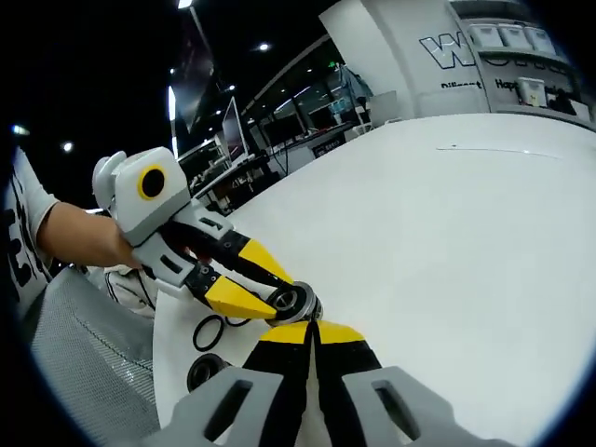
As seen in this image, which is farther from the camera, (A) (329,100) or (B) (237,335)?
(A) (329,100)

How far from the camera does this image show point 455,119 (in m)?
0.498

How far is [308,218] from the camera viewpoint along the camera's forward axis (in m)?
0.285

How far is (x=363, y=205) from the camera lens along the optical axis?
0.246 m

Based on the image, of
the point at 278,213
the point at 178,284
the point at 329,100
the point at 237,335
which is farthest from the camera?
the point at 329,100

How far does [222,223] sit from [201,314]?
0.389 ft

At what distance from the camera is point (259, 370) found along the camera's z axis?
6.1cm

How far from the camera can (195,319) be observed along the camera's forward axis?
186 millimetres

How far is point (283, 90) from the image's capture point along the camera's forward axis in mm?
3525

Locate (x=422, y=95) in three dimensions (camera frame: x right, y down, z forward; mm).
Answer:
(665, -767, 797)

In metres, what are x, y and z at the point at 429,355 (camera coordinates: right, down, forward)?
(0.065, 0.067, 0.073)

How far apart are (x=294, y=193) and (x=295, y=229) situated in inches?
6.85

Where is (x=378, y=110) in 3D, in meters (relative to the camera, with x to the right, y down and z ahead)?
(0.823, -1.356, 1.862)

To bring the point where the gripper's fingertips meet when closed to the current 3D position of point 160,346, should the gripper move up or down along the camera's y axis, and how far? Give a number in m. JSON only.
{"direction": "down", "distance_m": 0.086}

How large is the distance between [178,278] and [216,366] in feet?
0.225

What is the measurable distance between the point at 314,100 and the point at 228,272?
4.045 m

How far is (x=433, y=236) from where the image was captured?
144mm

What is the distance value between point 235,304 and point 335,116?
106.83 inches

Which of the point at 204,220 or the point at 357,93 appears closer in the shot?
the point at 204,220

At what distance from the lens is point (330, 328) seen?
9.4 cm

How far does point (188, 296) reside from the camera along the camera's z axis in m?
0.119

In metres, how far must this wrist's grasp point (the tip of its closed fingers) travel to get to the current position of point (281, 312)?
0.022

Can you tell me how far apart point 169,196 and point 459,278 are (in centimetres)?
23.3

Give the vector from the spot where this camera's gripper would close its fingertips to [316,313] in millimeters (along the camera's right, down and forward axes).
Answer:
(3, -3, 3)

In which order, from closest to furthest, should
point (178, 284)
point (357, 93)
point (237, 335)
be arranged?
1. point (178, 284)
2. point (237, 335)
3. point (357, 93)

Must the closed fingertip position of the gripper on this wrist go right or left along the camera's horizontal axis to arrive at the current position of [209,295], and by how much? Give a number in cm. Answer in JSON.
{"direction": "left", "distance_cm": 6.8}

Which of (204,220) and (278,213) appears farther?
(278,213)
